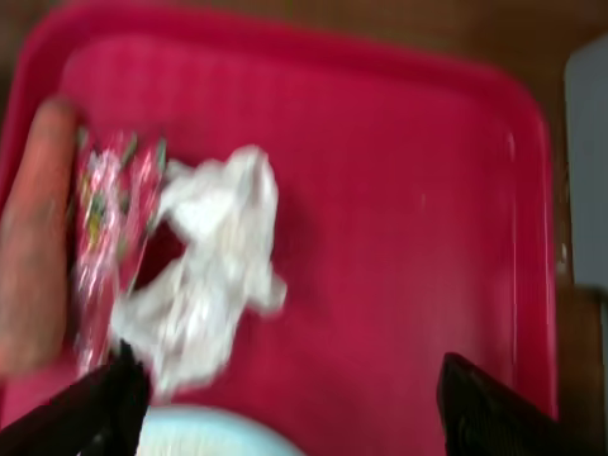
How far does the point at (246, 67) lie from the point of view of this shot? Give it in centimeters.

23.7

From where the camera sits, does the crumpled tissue at (205, 279) lie nearer than the point at (602, 342)? Return a boolean.

True

How far is the point at (127, 110) from where the picture was taken? Give it in centimeters.

21.8

